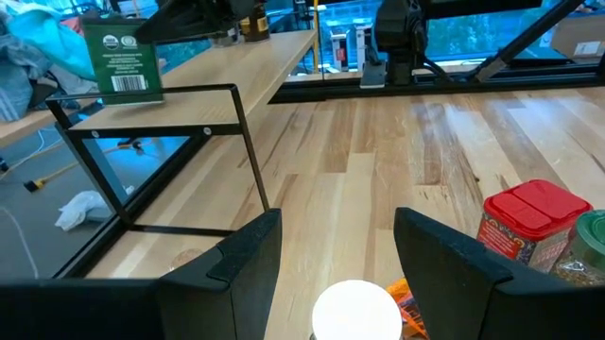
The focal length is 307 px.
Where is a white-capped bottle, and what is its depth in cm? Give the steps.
Pixel: (357, 310)
Endpoints: (313, 309), (399, 309)
Size in pixels = 399 - 313 = 86 px
Real size ≈ 4.3 cm
Distance = focal length * real size / size in pixels = 307 * 4.3 / 86 = 15.3 cm
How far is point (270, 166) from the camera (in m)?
0.479
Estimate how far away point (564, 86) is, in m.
0.567
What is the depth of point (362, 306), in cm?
15.7
